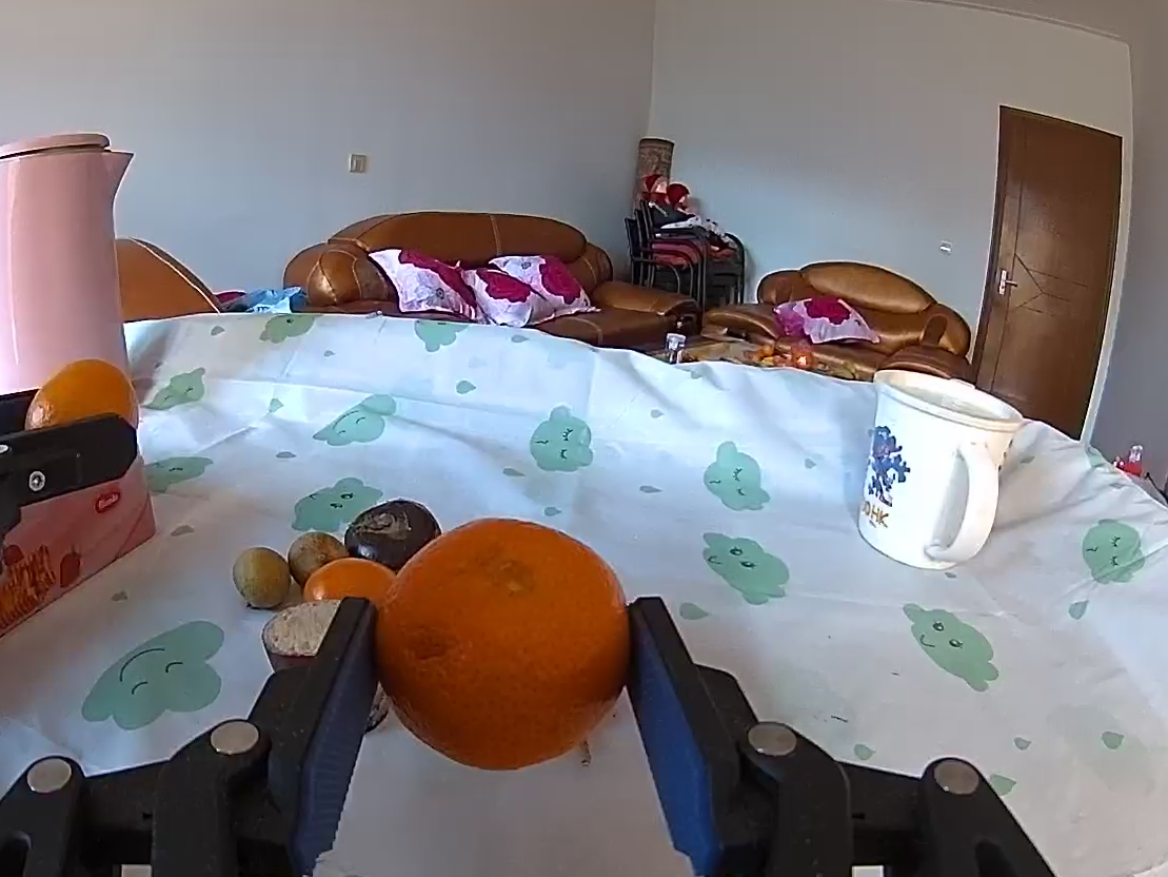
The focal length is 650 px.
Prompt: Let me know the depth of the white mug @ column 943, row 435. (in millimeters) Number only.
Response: 281

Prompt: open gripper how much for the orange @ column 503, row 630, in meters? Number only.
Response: 0.042

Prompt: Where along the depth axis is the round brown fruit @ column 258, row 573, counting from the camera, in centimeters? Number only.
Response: 24.9

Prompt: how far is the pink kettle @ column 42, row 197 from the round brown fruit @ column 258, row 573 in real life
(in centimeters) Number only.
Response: 34.3

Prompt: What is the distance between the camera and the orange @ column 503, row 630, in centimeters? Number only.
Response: 9.9

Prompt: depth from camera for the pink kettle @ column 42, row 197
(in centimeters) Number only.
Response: 35.6

